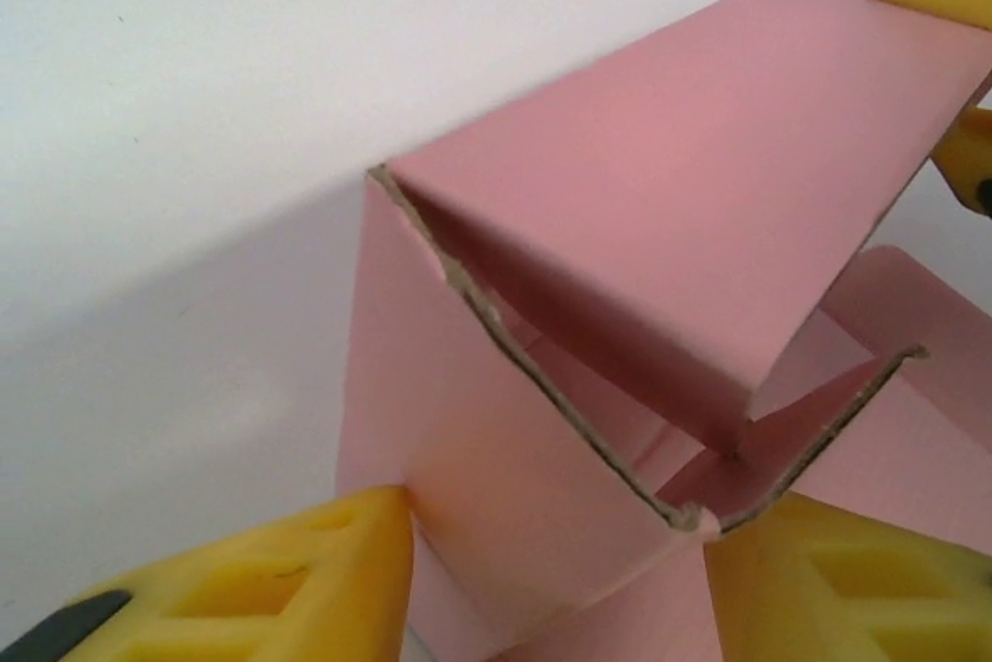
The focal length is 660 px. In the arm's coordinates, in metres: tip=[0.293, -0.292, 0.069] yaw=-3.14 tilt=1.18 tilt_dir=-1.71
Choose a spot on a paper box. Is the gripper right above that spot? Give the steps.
Paper box: at (598, 267)
Spot straight below the gripper: (549, 517)
Error right in the picture ~ -0.010 m, after correcting for the viewing angle (in raw pixels, the point is right of the landing spot)
Error up in the picture ~ 0.008 m
Picture right, in the arm's axes = (cos(yaw), sin(yaw)) = (cos(-3.14), sin(-3.14)) = (-1.000, -0.002)
Picture up, in the arm's axes = (-sin(yaw), cos(yaw)) = (0.002, -1.000)
Move = error right * picture right + error up * picture up = -0.010 * (-1.000, -0.002) + 0.008 * (0.002, -1.000) = (0.010, -0.008) m
New position = tip + move = (0.293, -0.292) + (0.010, -0.008) = (0.303, -0.300) m
Length of the move = sqrt(0.010**2 + (-0.008)**2) = 0.013 m
Lined up (within 0.02 m)? 0.013 < 0.02, so yes
